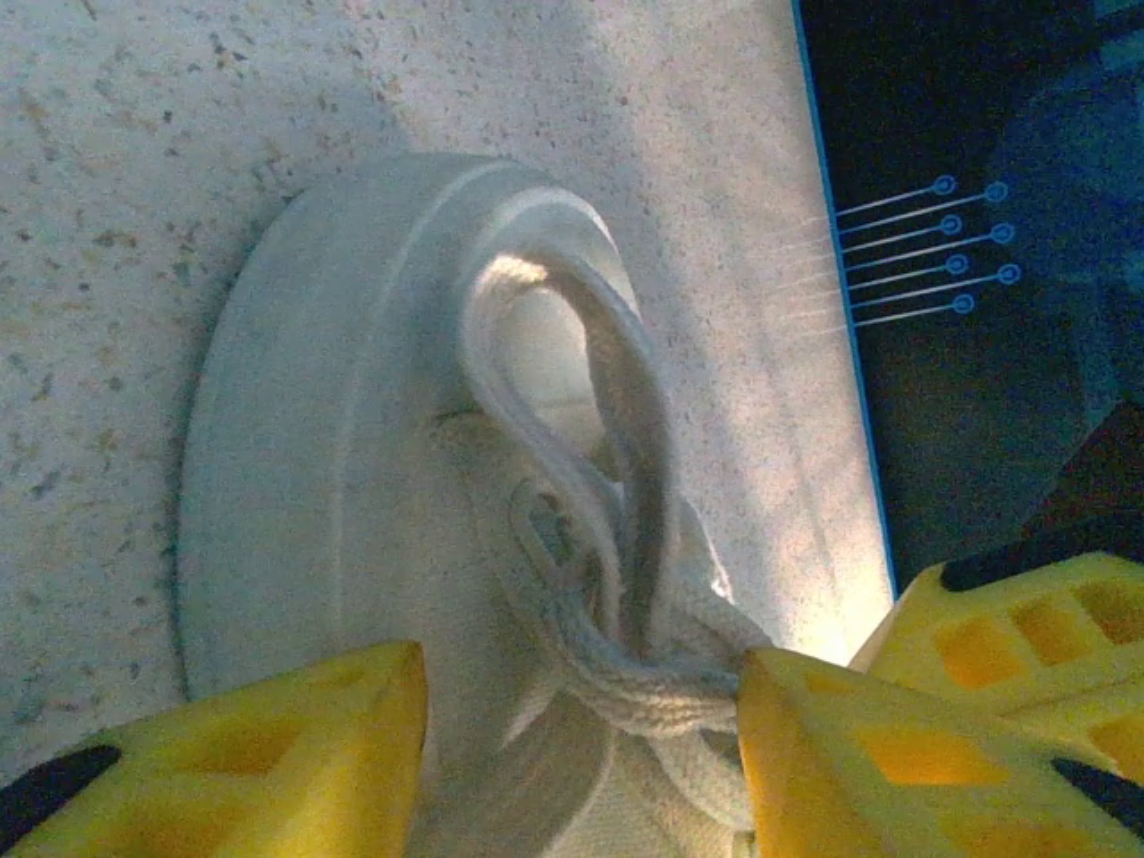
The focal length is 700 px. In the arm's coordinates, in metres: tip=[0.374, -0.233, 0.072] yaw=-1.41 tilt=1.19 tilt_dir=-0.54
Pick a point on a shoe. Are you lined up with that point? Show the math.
Shoe: at (324, 449)
Where the gripper would land if it went straight down: (505, 681)
Offset right in the picture ≈ -0.025 m
Offset up in the picture ≈ 0.030 m
Picture right, in the arm's axes = (cos(yaw), sin(yaw)) = (cos(-1.41), sin(-1.41)) = (0.160, -0.987)
Picture up, in the arm's axes = (-sin(yaw), cos(yaw)) = (0.987, 0.160)
Move = offset right × picture right + offset up × picture up = -0.025 × (0.160, -0.987) + 0.030 × (0.987, 0.160) = (0.026, 0.029) m
Goal = tip + move = (0.374, -0.233) + (0.026, 0.029) = (0.400, -0.204) m
Distance to move = √(0.026² + 0.029²) = 0.039 m
Lined up (within 0.02 m)? 0.039 ≥ 0.02, so no
